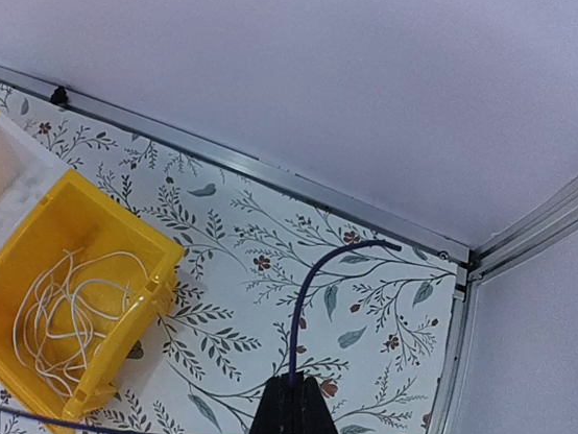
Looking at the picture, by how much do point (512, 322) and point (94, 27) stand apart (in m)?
0.524

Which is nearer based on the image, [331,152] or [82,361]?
[82,361]

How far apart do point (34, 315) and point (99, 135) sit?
0.205 meters

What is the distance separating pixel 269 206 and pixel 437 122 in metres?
0.176

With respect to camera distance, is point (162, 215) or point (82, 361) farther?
point (162, 215)

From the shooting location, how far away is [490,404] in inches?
10.85

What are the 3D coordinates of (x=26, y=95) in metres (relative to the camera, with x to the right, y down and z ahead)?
(-0.341, -0.156, 0.356)

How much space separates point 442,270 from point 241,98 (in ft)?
0.890

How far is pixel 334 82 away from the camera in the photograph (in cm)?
27.1

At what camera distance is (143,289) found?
217mm

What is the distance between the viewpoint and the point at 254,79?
0.296m

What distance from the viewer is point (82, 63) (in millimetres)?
343

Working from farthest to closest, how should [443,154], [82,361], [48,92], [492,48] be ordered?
[48,92], [443,154], [82,361], [492,48]

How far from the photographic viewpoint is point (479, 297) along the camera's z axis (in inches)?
14.67

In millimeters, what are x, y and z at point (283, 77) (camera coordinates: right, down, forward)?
(-5, -117, 284)

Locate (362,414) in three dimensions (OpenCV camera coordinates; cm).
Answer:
(6.4, 17.4, 27.6)

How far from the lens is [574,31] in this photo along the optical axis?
0.155 m

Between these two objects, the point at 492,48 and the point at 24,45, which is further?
the point at 24,45

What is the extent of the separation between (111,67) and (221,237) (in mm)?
227

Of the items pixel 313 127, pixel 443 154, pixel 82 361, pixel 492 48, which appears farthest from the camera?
pixel 313 127

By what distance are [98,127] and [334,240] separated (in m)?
0.287

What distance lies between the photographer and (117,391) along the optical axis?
0.805ft

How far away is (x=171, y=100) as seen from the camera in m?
0.354
